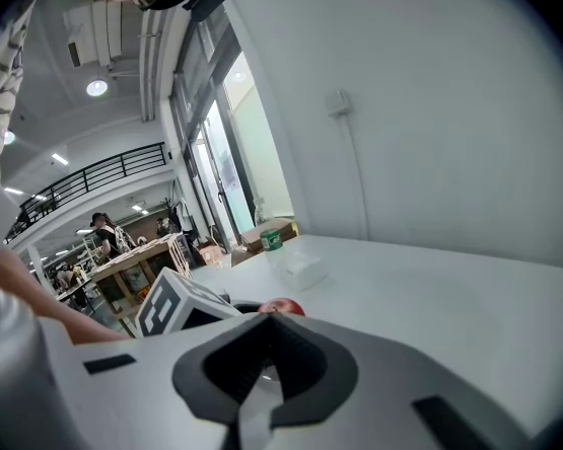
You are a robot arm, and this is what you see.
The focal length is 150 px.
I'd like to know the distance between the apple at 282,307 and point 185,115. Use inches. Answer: Just about 152.9 in.
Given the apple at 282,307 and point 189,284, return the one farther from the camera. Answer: That would be the apple at 282,307.
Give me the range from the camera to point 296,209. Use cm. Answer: Somewhere near 79.0 cm.
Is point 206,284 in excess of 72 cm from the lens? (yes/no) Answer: no
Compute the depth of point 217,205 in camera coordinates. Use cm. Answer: Approximately 286.5 cm.
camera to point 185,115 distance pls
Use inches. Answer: Estimated at 97.9 in.
